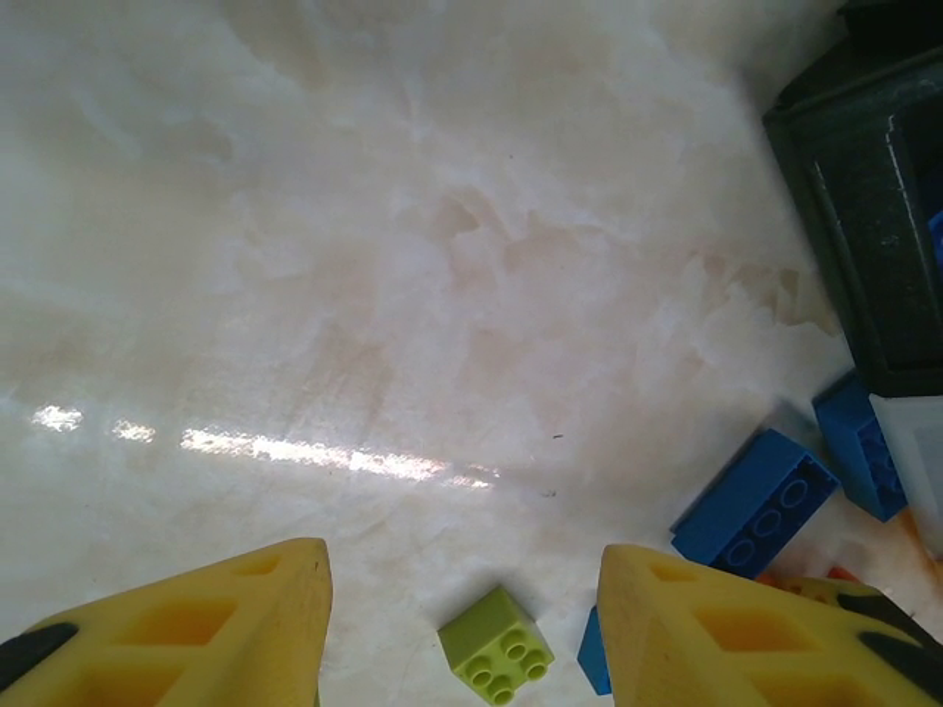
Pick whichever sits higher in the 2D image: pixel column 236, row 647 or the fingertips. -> The fingertips.
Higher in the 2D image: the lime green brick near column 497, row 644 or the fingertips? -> The fingertips.
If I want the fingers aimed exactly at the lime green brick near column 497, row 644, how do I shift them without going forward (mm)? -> Right 12mm; down 117mm.
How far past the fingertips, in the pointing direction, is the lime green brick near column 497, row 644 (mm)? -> 76mm.
